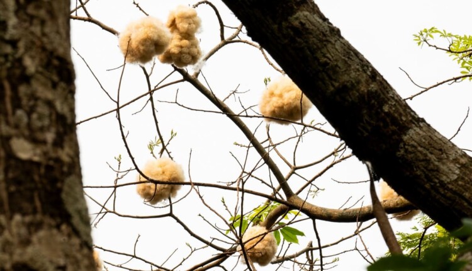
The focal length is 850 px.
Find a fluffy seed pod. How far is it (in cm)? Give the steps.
Position in the image: (284, 101)
Edges: (262, 95), (309, 108)
Apparent span = sqrt((309 - 262)^2 + (108 - 95)^2) = 49 px
Physical span: about 12.7 cm
Depth = focal length * physical span / apparent span = 850 * 12.7 / 49 = 220.3 cm
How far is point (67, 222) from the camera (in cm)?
112.8
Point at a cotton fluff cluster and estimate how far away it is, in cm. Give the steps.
Position in the image: (182, 38)
Edges: (180, 66), (185, 6)
Apparent span = sqrt((185 - 180)^2 + (66 - 6)^2) = 60 px
Physical span: about 16.1 cm
Depth = focal length * physical span / apparent span = 850 * 16.1 / 60 = 228.1 cm
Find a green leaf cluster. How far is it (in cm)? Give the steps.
Position in the image: (262, 217)
Edges: (231, 217), (304, 233)
Apparent span = sqrt((304 - 231)^2 + (233 - 217)^2) = 75 px
Physical span: about 21.0 cm
Depth = focal length * physical span / apparent span = 850 * 21.0 / 75 = 238.0 cm
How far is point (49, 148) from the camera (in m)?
1.13
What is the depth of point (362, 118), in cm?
156.8
